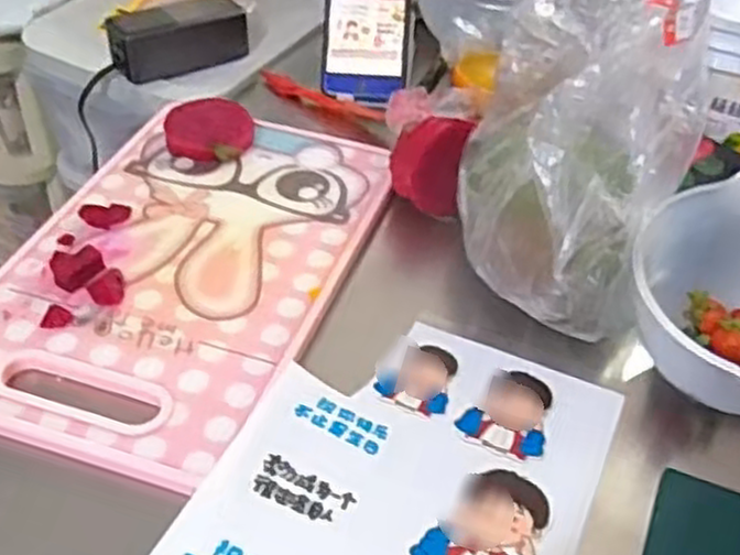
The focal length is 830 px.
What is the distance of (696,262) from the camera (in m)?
0.583

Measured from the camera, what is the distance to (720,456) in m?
0.535

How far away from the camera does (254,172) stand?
2.269ft

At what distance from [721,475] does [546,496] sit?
0.414 feet

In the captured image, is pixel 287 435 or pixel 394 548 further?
pixel 287 435

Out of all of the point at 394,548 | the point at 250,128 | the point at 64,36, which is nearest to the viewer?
the point at 394,548

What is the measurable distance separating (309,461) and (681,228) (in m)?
0.287

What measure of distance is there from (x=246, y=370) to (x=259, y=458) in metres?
0.065

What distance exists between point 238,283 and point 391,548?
0.735 ft

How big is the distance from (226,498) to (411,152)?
0.303 m

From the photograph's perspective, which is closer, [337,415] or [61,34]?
[337,415]

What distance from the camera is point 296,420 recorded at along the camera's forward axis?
0.511 meters

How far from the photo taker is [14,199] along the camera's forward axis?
1061 mm

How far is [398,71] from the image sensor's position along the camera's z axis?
78.0 centimetres

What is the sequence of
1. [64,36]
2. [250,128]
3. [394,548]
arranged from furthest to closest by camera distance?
[64,36] > [250,128] > [394,548]

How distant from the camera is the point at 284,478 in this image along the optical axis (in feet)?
1.588

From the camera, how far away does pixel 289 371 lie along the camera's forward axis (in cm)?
53.4

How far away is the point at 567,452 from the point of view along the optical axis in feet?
1.671

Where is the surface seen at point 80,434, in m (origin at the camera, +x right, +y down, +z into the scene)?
(-0.170, 0.093, 0.491)

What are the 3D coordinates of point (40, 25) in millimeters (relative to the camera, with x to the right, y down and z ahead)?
(-336, -255, 881)

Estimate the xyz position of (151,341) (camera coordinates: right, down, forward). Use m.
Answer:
(-0.143, 0.043, 0.549)

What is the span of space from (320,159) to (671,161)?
0.298 m
